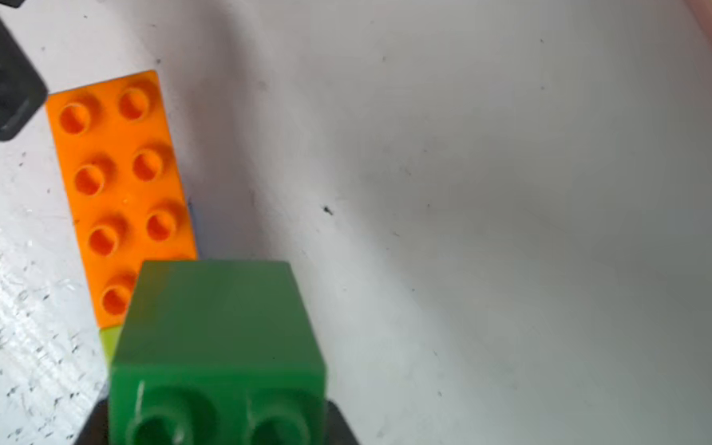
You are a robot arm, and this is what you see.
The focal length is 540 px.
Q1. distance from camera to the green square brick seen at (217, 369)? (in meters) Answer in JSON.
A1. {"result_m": 0.075}

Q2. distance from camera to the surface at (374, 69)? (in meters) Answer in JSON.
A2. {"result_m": 0.213}

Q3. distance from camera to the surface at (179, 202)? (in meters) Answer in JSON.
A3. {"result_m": 0.144}

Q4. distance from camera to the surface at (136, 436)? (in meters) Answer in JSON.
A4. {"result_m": 0.072}

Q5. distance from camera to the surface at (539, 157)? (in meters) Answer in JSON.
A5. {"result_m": 0.243}

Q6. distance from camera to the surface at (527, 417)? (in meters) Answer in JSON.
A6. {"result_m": 0.266}

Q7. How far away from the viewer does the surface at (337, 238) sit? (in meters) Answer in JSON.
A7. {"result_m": 0.223}

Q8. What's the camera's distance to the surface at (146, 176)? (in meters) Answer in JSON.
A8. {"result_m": 0.139}

